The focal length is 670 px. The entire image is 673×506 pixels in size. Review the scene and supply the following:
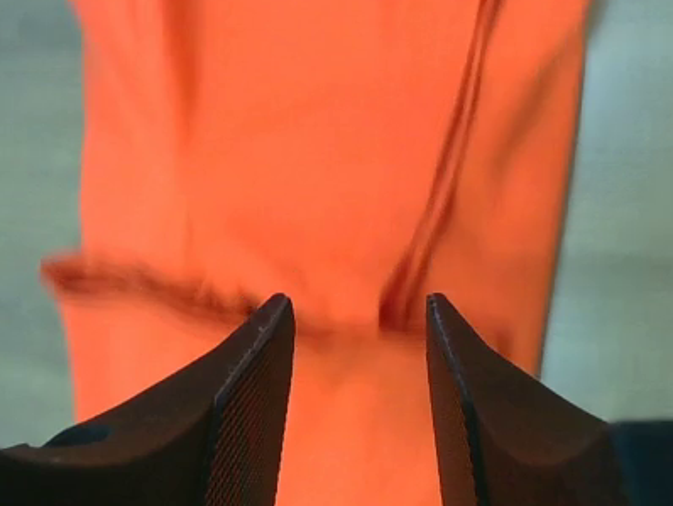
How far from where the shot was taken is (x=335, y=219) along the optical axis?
0.242m

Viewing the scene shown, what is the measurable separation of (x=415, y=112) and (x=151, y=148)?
0.410 feet

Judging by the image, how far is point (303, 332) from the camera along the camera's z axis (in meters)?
0.255

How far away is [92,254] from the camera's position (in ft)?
1.052

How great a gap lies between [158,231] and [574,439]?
0.243 meters

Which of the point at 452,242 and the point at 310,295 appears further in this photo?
the point at 310,295

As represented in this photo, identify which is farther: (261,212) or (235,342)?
(261,212)

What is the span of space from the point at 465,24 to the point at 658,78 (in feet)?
0.198

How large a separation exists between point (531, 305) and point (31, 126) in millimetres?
264

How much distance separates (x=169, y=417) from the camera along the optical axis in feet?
0.278

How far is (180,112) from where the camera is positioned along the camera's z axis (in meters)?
0.269

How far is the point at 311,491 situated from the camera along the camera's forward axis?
27.2 centimetres

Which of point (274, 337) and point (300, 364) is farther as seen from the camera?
point (300, 364)

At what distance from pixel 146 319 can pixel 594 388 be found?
189 millimetres

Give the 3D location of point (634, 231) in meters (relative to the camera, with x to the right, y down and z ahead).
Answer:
(0.093, -0.007, 0.200)

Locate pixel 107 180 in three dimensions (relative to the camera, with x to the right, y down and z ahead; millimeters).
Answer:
(-104, -33, 308)

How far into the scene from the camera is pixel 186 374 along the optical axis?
0.102 metres

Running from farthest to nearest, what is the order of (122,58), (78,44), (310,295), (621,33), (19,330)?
(19,330) → (78,44) → (122,58) → (310,295) → (621,33)

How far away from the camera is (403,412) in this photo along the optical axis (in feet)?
0.811

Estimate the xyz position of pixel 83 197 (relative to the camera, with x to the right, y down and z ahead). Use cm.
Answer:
(-11.9, -2.7, 32.0)

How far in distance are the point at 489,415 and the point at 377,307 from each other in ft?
0.511

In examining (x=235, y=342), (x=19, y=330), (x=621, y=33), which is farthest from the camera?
(x=19, y=330)

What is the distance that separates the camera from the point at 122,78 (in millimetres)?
287
